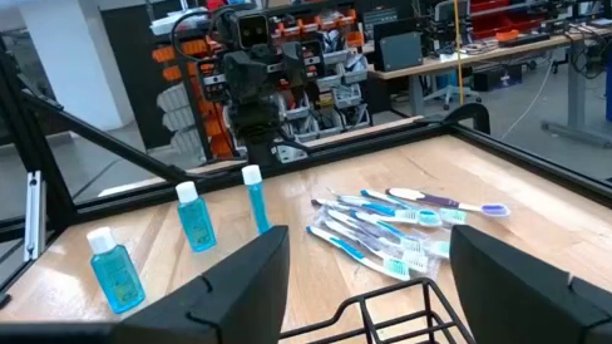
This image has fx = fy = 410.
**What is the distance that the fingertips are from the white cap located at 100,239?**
Looks like 39.1 centimeters.

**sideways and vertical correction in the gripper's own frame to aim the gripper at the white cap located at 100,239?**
To line the gripper up with the white cap located at 100,239 in its own frame, it should move 24.6 centimeters left and 15.3 centimeters down.

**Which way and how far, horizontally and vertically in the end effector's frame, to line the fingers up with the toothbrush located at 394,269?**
The alignment correction needed for the toothbrush located at 394,269 in the gripper's frame is 5.2 centimeters right and 17.5 centimeters down.

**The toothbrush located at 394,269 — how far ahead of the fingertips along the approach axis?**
24.4 centimeters.

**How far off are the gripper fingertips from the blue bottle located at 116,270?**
About 39.8 centimeters from the blue bottle located at 116,270.

